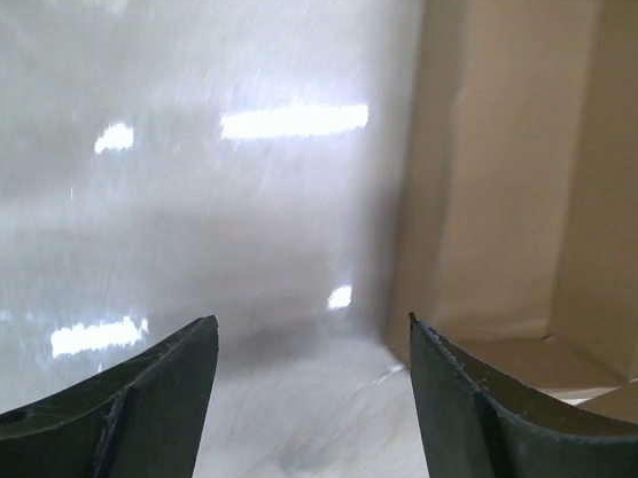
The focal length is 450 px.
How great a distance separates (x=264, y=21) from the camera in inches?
7.03

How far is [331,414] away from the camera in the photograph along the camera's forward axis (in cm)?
20.2

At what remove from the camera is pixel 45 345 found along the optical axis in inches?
6.83

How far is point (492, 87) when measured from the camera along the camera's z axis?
0.203m

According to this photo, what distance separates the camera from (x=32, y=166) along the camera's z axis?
0.166 m

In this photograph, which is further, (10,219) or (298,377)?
(298,377)

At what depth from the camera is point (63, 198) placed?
0.556 ft

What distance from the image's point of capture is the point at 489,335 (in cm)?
21.6

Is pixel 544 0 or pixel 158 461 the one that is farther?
pixel 544 0

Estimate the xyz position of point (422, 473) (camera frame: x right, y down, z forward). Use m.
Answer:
(0.052, 0.118, 0.217)

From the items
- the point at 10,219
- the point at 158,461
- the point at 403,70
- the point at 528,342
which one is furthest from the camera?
the point at 528,342

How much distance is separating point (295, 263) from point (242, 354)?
0.148ft

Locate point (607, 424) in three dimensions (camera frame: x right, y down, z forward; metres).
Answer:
(0.044, 0.028, 0.065)

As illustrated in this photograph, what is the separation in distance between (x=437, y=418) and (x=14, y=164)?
0.166m

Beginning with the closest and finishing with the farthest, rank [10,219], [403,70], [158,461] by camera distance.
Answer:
[158,461]
[10,219]
[403,70]

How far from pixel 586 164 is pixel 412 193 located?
0.090 meters

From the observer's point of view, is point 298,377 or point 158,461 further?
point 298,377

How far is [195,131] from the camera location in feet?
0.581

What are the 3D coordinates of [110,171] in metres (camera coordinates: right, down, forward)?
(-0.078, -0.025, 0.172)

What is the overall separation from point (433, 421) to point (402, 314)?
0.315 feet

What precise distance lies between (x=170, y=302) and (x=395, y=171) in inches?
4.31

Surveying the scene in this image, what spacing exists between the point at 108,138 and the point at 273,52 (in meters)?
0.071

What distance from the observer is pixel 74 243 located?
0.564 feet
